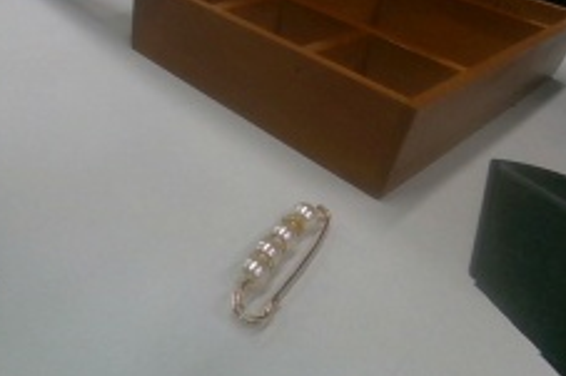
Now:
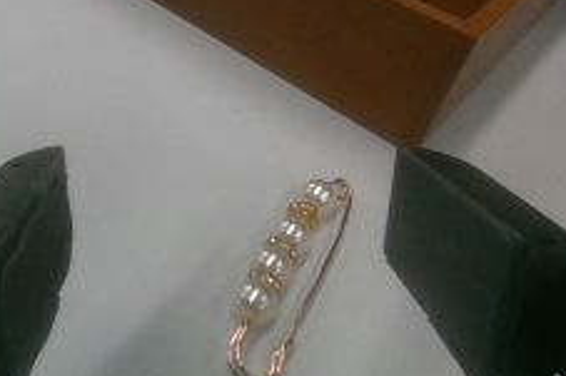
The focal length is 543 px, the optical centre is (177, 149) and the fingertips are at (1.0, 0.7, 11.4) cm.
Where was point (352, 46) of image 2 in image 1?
[334, 116]
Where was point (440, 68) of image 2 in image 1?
[394, 132]
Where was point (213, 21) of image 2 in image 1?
[233, 99]
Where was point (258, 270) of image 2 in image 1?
[256, 252]
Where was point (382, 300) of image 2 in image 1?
[352, 289]
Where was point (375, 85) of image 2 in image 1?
[350, 146]
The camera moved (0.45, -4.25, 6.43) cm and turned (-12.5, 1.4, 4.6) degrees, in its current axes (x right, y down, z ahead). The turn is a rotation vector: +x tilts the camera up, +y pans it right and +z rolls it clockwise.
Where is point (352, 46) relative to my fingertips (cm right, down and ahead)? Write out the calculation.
Match in image 1: (334, 116)
Lens distortion: small
With the camera's turn undone = (334, 116) rotated by (12.5, -1.4, -4.6) degrees = (318, -18)
Parallax in y = -18 - 46 = -64 px
Pixels from centre = -18 - 149 = -167 px
Depth = (focal length * move down - pixels from centre * move ahead) / parallax = (543 * (-4.25) - (-167) * 6.43) / (-64) = (-2307.75 - (-1073.81)) / (-64) = -1233.94 / (-64) = 19.3 cm
Right of the camera = (x - centre x) * depth / focal length = (352 - 177) * 19.3 / 543 = 6.2 cm
Down from the camera = (y - centre y) * depth / focal length = (46 - 149) * 19.3 / 543 = -3.7 cm
Offset = (right, down, depth) - fingertips = (6.2, -3.7, 19.3) - (1.0, 0.7, 11.4) = (5.2, -4.4, 7.9) cm
Between the fingers? no
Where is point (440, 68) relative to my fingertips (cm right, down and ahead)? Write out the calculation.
Match in image 1: (394, 132)
Lens distortion: small
With the camera's turn undone = (394, 132) rotated by (12.5, -1.4, -4.6) degrees = (379, -6)
Parallax in y = -6 - 68 = -74 px
Pixels from centre = -6 - 149 = -155 px
Depth = (focal length * move down - pixels from centre * move ahead) / parallax = (543 * (-4.25) - (-155) * 6.43) / (-74) = (-2307.75 - (-996.65)) / (-74) = -1311.1 / (-74) = 17.7 cm
Right of the camera = (x - centre x) * depth / focal length = (440 - 177) * 17.7 / 543 = 8.6 cm
Down from the camera = (y - centre y) * depth / focal length = (68 - 149) * 17.7 / 543 = -2.6 cm
Offset = (right, down, depth) - fingertips = (8.6, -2.6, 17.7) - (1.0, 0.7, 11.4) = (7.6, -3.3, 6.3) cm
Between the fingers? no
